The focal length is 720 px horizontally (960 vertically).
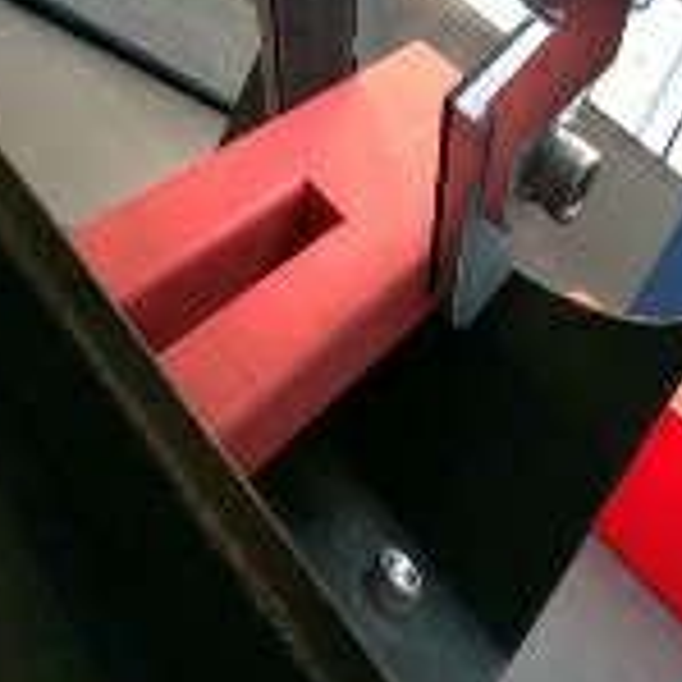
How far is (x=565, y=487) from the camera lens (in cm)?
14.8

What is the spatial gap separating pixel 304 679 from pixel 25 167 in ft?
0.550

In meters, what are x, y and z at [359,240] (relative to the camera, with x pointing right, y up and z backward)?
(0.003, 0.013, -0.125)

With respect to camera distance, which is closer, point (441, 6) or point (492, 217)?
point (492, 217)

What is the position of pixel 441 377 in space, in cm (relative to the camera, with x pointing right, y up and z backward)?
(2.3, -0.6, -16.0)

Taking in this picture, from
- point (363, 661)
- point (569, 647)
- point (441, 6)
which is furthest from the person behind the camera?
point (441, 6)

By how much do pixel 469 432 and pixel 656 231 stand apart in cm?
45.9

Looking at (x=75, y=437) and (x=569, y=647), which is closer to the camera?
(x=75, y=437)

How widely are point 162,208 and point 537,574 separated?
3.74 inches

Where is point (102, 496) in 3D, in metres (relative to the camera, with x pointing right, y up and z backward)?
(-0.031, -0.015, -0.092)

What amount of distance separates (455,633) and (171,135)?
0.230 meters

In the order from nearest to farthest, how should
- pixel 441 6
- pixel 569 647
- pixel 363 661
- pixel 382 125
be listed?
pixel 363 661, pixel 382 125, pixel 569 647, pixel 441 6

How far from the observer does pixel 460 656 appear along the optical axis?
0.141 meters

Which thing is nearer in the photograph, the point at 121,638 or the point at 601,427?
the point at 121,638

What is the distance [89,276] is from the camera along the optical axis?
3.14 inches

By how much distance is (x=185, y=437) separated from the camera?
71 millimetres

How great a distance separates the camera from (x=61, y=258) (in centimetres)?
8.0

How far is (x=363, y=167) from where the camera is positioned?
13.5cm

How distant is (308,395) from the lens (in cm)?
11.4

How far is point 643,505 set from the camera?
285 mm

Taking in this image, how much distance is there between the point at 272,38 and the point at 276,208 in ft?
0.094

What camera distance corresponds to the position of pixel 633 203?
1.842ft
